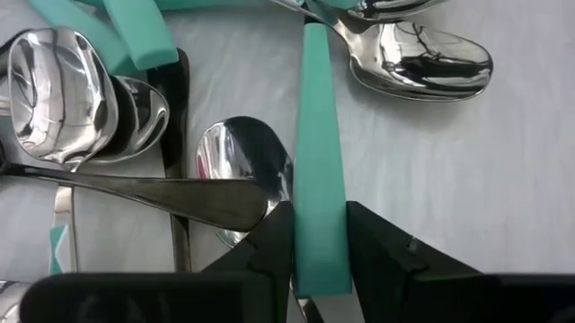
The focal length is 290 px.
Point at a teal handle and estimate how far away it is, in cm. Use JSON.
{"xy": [322, 261], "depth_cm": 8.7}
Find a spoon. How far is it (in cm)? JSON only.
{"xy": [240, 152], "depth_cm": 10.4}
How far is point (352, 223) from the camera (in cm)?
9.0
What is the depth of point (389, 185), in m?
0.110
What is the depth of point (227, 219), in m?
0.097
